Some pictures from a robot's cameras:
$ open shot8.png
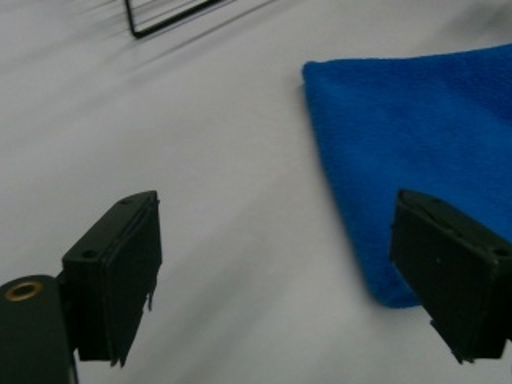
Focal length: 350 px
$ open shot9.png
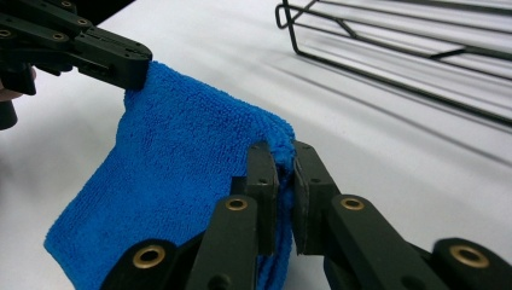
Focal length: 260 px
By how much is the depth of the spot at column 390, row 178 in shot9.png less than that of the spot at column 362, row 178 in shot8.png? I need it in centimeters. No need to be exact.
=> 3cm
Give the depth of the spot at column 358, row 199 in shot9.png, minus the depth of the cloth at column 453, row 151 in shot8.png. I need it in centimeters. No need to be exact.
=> -14cm
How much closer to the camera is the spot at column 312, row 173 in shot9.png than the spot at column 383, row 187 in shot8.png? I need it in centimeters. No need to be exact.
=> 10cm
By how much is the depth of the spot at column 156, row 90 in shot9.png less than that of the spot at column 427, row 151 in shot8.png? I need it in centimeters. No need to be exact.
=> 4cm
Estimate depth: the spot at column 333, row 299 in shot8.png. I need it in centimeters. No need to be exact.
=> Around 16cm
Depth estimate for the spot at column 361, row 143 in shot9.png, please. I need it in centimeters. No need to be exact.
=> Around 18cm
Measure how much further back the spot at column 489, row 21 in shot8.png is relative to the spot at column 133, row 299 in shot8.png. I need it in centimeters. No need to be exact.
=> Around 24cm
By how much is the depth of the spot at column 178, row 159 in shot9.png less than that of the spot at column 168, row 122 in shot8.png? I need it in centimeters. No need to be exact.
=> 4cm
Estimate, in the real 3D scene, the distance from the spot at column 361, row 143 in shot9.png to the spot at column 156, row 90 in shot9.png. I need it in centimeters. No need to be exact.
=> Around 14cm
